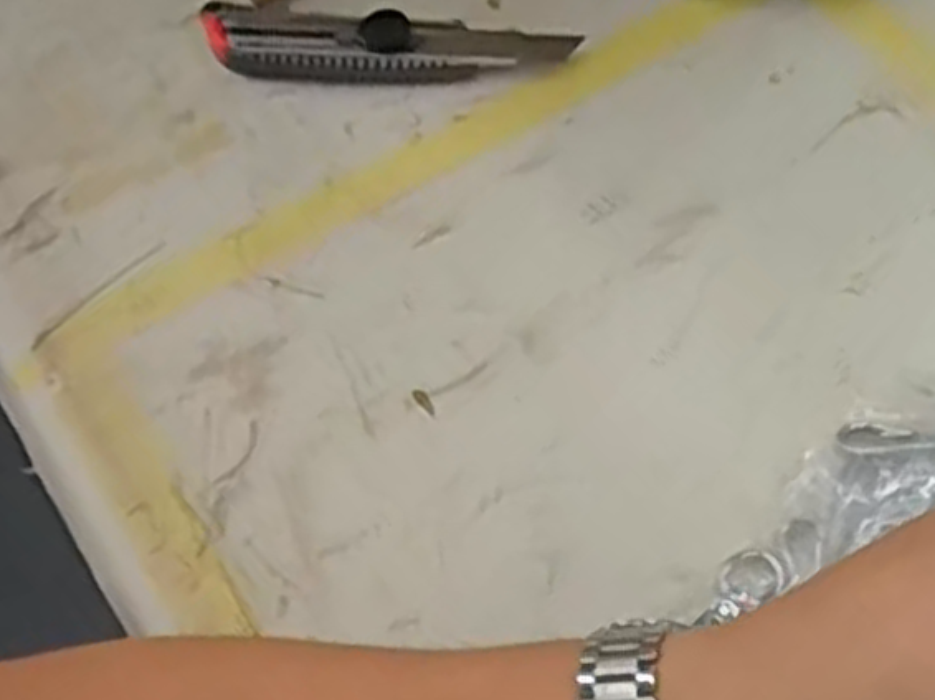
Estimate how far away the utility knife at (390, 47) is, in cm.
54.5
